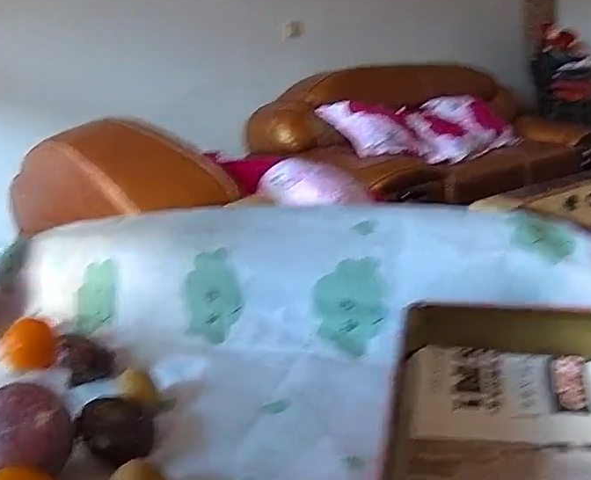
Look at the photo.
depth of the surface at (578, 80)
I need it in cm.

approx. 351.1 centimetres

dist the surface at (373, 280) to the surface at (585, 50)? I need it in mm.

approx. 4539 millimetres

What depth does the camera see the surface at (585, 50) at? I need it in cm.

approx. 383.6 centimetres

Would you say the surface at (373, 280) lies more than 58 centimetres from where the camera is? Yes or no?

no

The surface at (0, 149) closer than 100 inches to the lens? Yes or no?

yes

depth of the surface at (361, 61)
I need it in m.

approx. 3.183 metres

